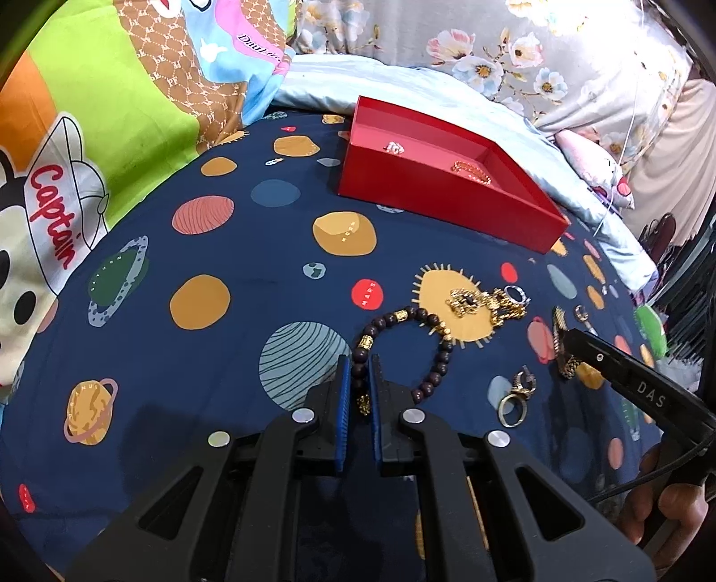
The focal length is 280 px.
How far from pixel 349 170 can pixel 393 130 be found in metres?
0.241

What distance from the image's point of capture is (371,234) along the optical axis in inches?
7.85

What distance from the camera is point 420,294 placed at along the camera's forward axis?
17.5 cm

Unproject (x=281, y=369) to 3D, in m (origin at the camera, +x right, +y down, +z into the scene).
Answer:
(-0.036, 0.037, 0.123)

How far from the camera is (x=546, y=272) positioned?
23.9 centimetres

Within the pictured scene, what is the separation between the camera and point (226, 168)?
222 millimetres

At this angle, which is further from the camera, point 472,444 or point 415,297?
point 415,297

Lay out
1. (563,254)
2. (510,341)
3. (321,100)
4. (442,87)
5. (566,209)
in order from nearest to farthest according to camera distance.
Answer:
(510,341), (563,254), (321,100), (566,209), (442,87)

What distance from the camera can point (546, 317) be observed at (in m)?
0.197

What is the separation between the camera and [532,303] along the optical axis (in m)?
0.202

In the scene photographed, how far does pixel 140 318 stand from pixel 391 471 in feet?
0.466

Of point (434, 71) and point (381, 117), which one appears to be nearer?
point (381, 117)

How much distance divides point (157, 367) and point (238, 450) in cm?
7.7

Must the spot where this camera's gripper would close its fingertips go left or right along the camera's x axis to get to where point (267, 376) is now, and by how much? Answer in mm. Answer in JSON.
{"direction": "left", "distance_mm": 42}

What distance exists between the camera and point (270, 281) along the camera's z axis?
0.152 m

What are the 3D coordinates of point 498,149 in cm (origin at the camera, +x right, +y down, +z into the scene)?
(22.8, -22.9, 36.1)

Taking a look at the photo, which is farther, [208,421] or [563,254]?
[563,254]

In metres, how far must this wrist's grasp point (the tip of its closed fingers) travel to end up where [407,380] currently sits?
0.028

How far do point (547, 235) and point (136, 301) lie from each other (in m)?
0.353

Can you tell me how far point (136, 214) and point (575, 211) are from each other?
714mm

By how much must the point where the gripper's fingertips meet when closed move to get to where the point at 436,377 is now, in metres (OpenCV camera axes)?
(0.041, 0.011, 0.005)

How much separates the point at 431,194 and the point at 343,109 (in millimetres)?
266

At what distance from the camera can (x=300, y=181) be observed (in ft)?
0.743

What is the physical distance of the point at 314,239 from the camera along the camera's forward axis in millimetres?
183

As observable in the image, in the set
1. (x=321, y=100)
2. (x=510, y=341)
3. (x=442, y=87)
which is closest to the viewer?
(x=510, y=341)

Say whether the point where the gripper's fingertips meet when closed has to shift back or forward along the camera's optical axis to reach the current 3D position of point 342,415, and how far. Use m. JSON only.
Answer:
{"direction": "back", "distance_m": 0.054}

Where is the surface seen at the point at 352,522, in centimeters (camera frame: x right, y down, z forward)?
(-0.2, 9.7, 8.5)
